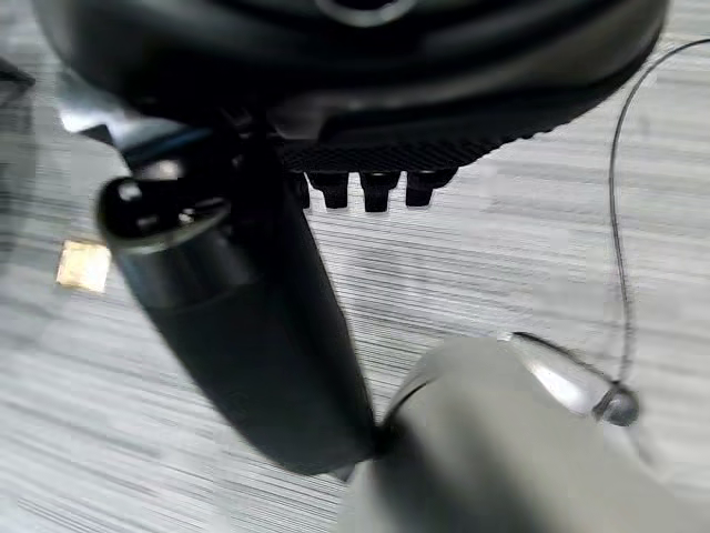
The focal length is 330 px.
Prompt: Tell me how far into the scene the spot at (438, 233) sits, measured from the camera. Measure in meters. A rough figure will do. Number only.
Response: 0.65

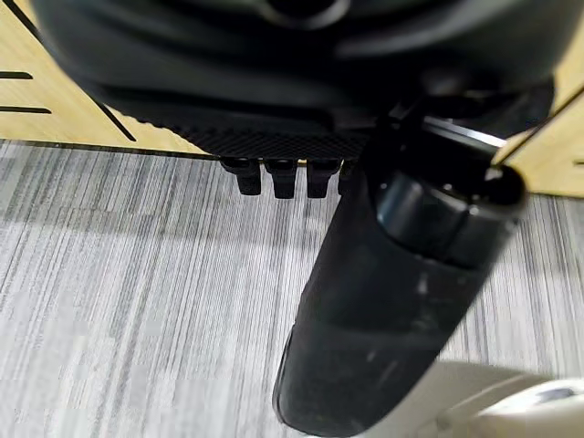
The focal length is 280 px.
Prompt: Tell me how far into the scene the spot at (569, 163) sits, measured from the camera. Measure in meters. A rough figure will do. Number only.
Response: 0.51

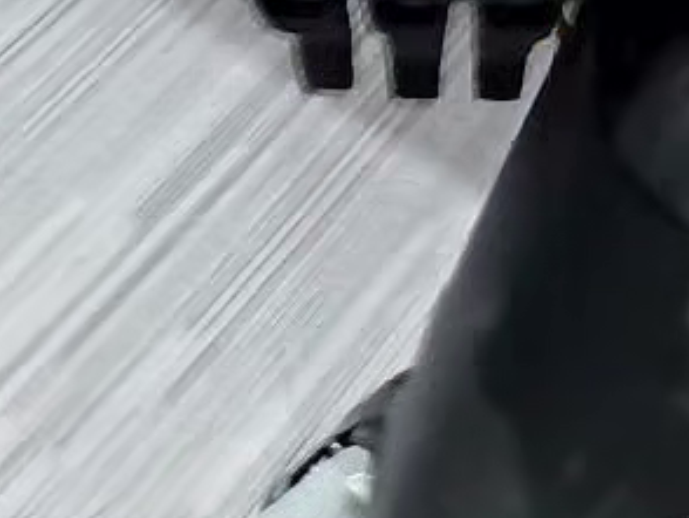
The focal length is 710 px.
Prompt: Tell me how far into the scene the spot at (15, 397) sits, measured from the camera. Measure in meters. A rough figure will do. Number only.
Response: 0.76

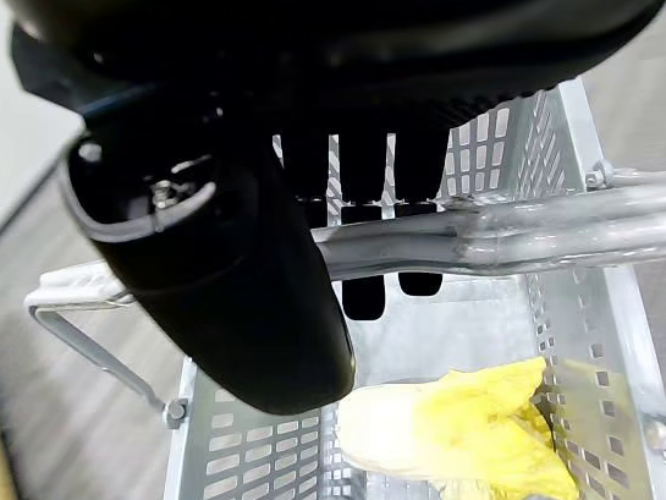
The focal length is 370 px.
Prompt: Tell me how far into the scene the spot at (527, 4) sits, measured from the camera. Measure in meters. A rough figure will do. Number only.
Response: 0.04

